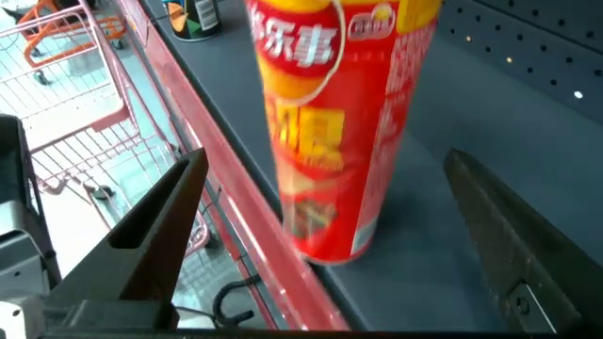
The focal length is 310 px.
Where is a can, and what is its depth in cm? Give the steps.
Pixel: (191, 27)
Endpoints: (170, 20), (220, 20)
Span in pixels = 220 - 170 = 50 px
Physical span ≈ 6.0 cm
Distance = focal length * physical span / span in pixels = 310 * 6.0 / 50 = 37.2 cm
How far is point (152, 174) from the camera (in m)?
1.409
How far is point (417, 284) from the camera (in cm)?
19.9
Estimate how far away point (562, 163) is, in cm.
25.5
